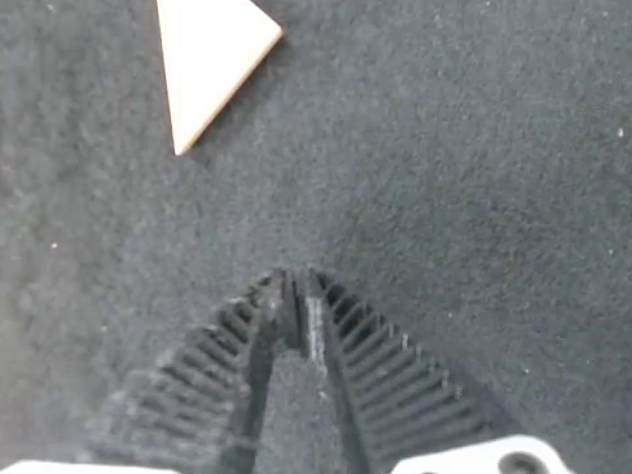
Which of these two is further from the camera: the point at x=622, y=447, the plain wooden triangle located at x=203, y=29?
the point at x=622, y=447

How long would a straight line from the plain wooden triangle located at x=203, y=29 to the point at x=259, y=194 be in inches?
1.5 in

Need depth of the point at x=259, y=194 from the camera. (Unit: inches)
5.3 in

